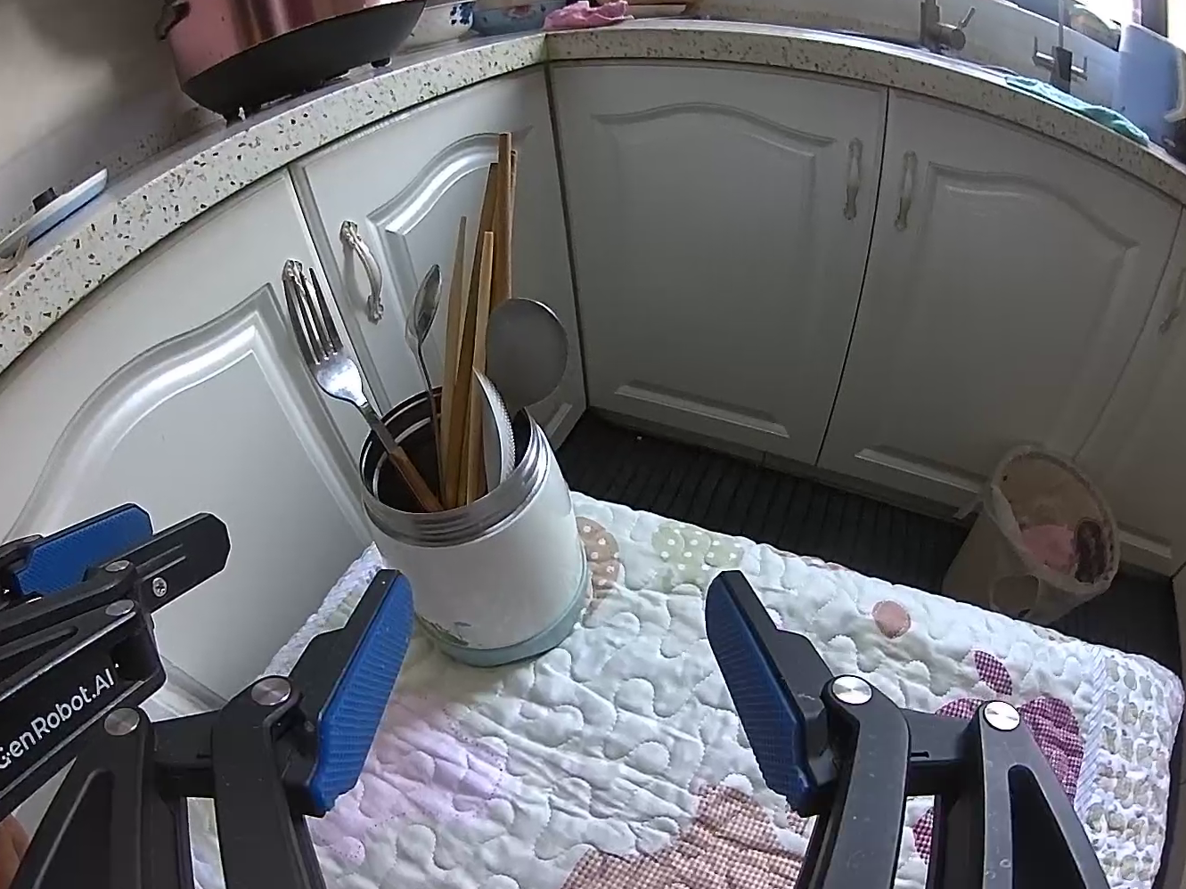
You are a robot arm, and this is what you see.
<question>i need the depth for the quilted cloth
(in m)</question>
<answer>0.227 m</answer>
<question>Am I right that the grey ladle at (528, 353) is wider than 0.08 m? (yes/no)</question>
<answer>No</answer>
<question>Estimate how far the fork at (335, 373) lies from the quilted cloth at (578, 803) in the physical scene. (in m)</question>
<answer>0.239 m</answer>
